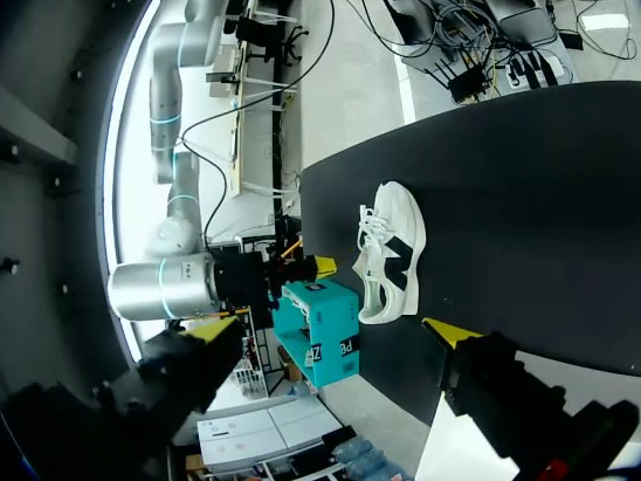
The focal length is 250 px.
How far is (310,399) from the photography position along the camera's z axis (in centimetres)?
305.5

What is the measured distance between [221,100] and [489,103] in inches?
147.11

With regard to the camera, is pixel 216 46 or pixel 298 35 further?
pixel 298 35

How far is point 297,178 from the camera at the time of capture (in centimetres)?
298.6

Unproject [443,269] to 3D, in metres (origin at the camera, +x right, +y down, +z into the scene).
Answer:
(0.230, 0.055, 0.417)

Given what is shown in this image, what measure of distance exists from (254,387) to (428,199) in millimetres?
3586

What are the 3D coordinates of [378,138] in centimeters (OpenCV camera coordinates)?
(13.7, -24.2, 53.9)

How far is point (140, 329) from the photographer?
262.8cm

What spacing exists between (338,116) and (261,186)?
1.531 m

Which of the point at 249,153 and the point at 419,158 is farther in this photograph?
the point at 249,153

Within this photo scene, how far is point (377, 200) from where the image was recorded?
0.482 m

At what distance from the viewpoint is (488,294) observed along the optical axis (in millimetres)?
332

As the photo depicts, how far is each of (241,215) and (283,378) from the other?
255.0 cm

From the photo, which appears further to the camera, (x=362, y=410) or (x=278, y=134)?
(x=278, y=134)

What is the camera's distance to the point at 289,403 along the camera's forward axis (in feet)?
9.719

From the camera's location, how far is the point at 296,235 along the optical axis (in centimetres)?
298.0

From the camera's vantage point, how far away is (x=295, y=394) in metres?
2.961

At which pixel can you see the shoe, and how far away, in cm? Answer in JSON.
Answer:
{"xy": [394, 254], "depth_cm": 44.9}
